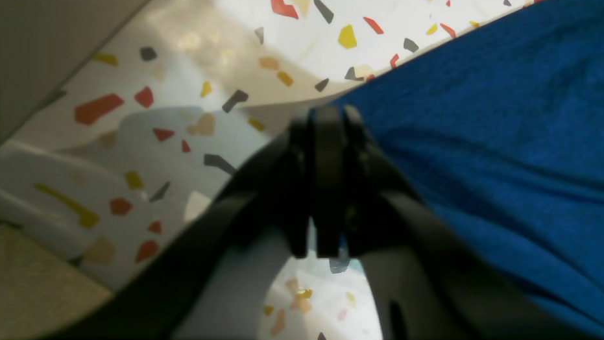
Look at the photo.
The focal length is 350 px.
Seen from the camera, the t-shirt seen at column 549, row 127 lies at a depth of 23.7 centimeters.
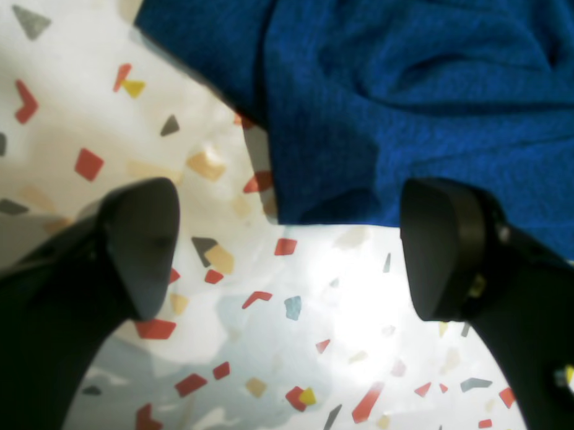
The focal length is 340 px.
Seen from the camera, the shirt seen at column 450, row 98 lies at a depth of 13.5 centimeters.
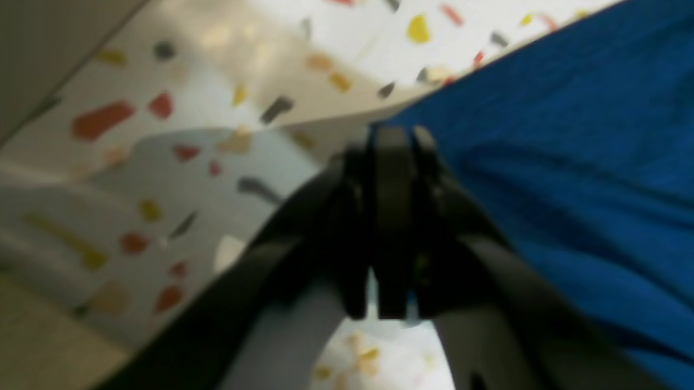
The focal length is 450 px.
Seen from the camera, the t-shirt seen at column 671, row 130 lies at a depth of 22.9 centimeters.
